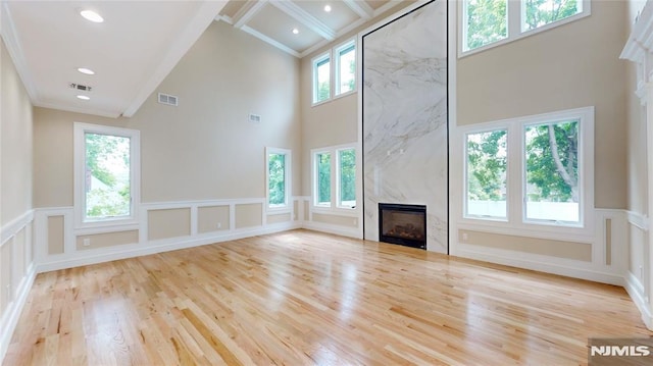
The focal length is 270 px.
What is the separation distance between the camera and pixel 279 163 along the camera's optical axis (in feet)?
24.2

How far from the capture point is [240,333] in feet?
7.66

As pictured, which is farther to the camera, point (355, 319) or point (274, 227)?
point (274, 227)

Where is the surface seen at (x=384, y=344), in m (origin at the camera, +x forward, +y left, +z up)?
(2.17, -0.47, -1.30)

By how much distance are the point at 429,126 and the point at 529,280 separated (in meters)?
2.99

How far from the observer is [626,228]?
130 inches

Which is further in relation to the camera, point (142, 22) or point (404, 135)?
point (404, 135)

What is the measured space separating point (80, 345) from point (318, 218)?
5.44 meters

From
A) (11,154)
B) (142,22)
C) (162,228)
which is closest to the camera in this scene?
(142,22)

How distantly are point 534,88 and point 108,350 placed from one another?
5878 mm

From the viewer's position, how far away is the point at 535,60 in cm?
404

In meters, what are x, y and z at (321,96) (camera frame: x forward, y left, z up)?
(7.45, 0.13, 2.41)

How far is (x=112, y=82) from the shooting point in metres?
3.30

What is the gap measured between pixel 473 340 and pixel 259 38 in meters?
7.46

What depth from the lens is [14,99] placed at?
281 centimetres

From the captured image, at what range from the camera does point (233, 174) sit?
6.29m

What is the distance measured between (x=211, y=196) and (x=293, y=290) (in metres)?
3.54

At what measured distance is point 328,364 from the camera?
1.94 meters

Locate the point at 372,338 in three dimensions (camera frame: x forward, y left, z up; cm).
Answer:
(224, -39, -130)

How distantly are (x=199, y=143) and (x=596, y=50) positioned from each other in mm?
6719

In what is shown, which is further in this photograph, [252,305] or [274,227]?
[274,227]

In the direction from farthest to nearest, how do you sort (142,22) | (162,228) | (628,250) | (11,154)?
1. (162,228)
2. (628,250)
3. (11,154)
4. (142,22)

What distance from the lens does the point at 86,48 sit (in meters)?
2.48
